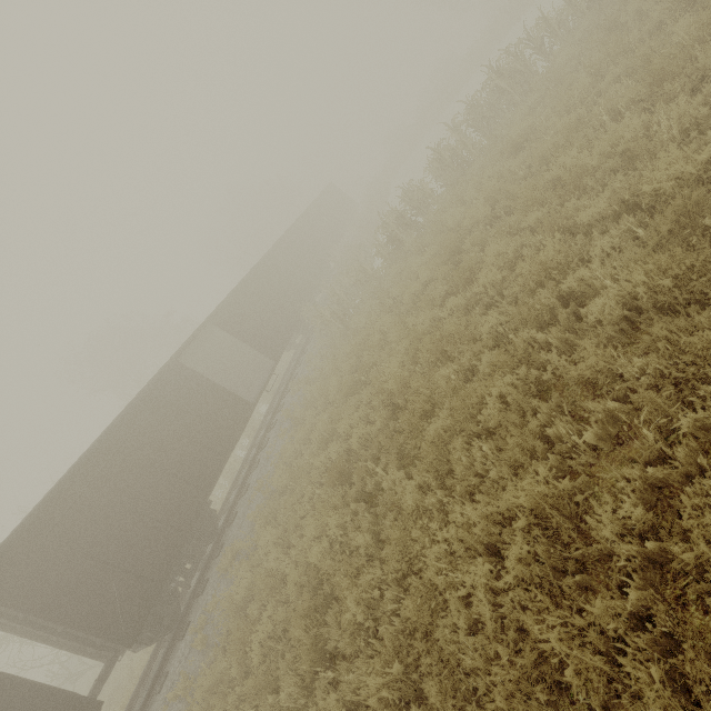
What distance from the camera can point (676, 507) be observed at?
282 centimetres

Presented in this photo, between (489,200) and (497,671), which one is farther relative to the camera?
(489,200)

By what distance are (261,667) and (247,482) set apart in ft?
26.4

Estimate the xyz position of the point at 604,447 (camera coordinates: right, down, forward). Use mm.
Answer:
(2439, 896, 3477)

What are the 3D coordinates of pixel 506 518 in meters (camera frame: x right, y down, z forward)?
(1.62, 1.76, 3.83)

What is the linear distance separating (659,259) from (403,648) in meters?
4.75

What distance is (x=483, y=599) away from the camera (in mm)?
3340

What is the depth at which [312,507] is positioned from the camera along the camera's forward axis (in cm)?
838

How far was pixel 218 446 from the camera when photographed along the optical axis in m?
12.5

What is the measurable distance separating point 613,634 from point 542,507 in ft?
3.00

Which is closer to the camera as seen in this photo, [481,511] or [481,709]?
[481,709]

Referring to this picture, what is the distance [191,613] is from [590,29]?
19.7m

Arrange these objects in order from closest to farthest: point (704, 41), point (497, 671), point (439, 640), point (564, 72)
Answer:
point (497, 671) → point (439, 640) → point (704, 41) → point (564, 72)

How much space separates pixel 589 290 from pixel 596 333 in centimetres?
78

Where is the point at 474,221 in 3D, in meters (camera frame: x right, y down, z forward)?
(3.10, -3.48, 9.23)

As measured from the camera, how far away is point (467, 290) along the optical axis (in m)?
7.64

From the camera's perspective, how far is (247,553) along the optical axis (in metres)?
9.05

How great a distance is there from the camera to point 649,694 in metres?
2.02

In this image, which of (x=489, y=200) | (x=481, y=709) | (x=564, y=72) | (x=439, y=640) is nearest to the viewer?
(x=481, y=709)

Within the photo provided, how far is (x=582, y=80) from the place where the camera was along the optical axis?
7.83m

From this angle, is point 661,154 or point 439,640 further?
point 661,154

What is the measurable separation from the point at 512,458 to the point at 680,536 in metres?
1.48

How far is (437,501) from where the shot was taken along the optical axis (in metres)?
4.83
